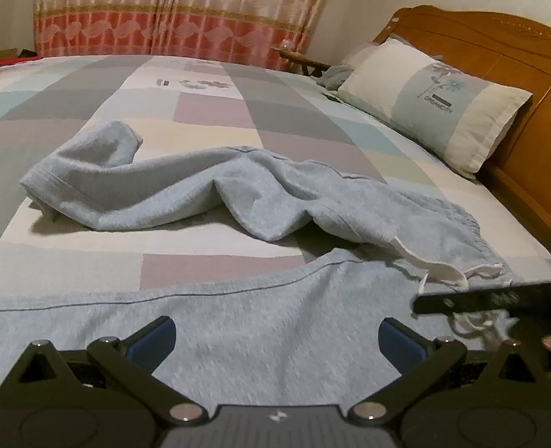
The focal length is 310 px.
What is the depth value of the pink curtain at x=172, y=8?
172.0 cm

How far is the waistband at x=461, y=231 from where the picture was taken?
44.8 cm

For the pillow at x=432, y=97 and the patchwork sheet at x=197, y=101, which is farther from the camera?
The pillow

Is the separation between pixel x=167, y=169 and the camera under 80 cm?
Yep

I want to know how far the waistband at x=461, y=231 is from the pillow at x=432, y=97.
55.6 cm

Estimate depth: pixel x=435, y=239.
42.4 cm

